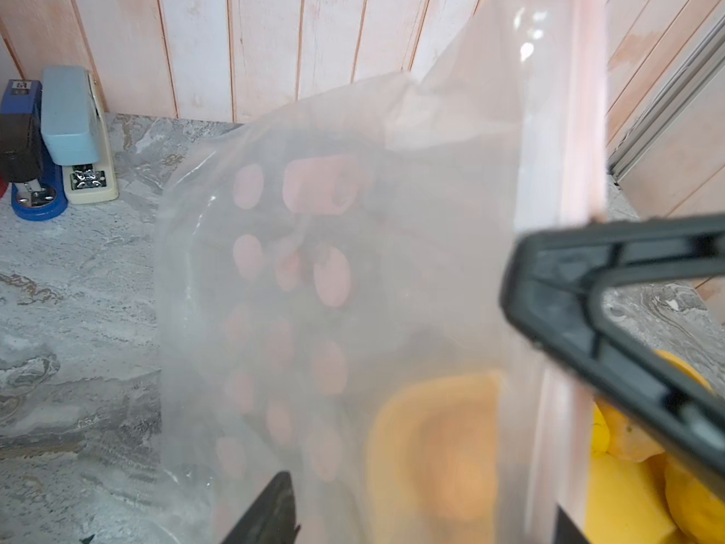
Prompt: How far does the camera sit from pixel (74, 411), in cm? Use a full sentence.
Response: From the viewpoint of this photo, pixel (74, 411) is 28.1cm away.

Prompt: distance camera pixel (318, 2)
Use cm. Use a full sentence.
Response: The z-distance from the camera to pixel (318, 2) is 41.1cm.

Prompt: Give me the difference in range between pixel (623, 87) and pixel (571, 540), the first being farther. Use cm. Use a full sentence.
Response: Compared with pixel (571, 540), pixel (623, 87) is farther from the lens by 50.3cm.

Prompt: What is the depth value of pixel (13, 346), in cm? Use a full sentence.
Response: Pixel (13, 346) lies at roughly 29.7cm from the camera.

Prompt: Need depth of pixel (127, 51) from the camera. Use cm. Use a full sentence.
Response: The distance from the camera to pixel (127, 51) is 41.1cm.

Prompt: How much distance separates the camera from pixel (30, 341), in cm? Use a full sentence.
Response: Pixel (30, 341) is at a depth of 30.1cm.

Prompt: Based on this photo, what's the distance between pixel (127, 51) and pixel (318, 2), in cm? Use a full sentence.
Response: Pixel (127, 51) and pixel (318, 2) sit about 20.4cm from each other.

